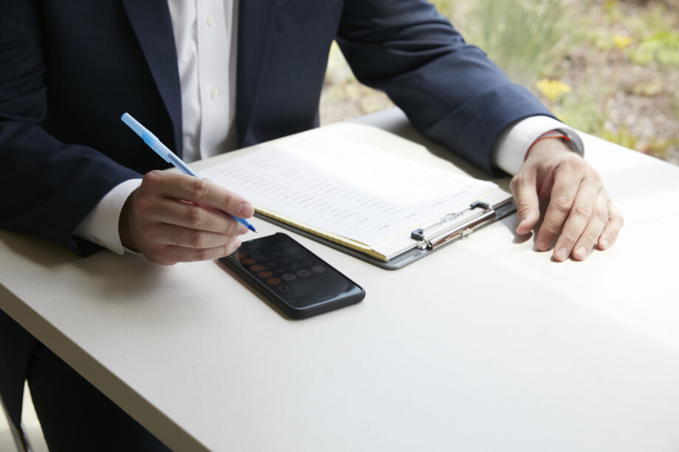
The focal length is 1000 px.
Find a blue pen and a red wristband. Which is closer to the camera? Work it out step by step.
Blue pen: at (167, 154), depth ≈ 78.2 cm
Red wristband: at (545, 137), depth ≈ 98.6 cm
Comparison: 78.2 < 98.6
Closer to the camera: blue pen
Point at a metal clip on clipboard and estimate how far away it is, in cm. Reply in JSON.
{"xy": [454, 226], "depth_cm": 87.4}
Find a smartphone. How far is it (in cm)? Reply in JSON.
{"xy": [293, 276], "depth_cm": 80.6}
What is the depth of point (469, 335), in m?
0.76
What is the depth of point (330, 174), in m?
0.96
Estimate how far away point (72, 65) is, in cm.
98.7
